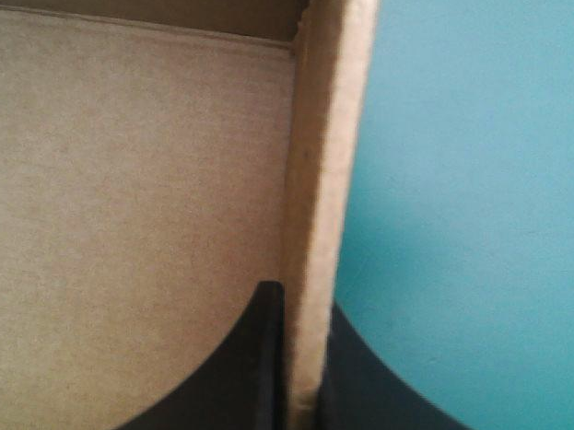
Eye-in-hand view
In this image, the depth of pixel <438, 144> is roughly 169 millimetres.
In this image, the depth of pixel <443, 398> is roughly 180 millimetres.
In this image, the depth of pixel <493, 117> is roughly 165 millimetres.
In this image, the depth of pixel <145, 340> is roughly 179 millimetres.
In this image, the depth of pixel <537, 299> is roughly 170 millimetres.
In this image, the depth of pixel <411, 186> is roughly 171 millimetres.
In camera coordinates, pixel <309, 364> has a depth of 77 millimetres.
